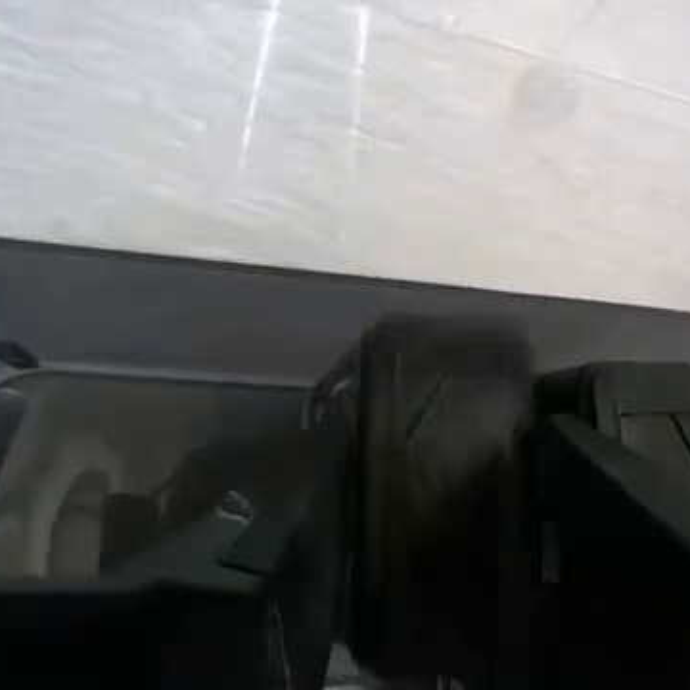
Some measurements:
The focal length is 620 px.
Sideways move to line up with the dark grey-black block at <434, 453>, please.
0.6 centimeters left

Estimate depth: the dark grey-black block at <434, 453>.
Options: 27.1 centimeters | 15.6 centimeters | 9.0 centimeters
9.0 centimeters

